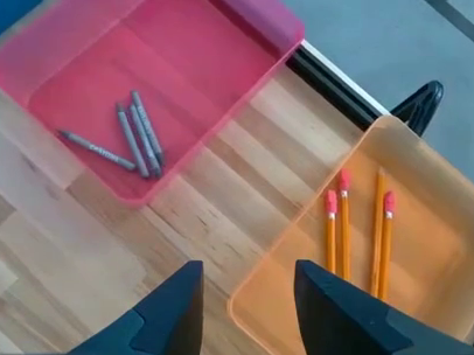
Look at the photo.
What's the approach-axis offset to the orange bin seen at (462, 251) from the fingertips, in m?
Approx. 0.286 metres.
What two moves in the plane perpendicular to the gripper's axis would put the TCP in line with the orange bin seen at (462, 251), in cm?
Shift 26.4 centimetres to the right and 13.6 centimetres down.
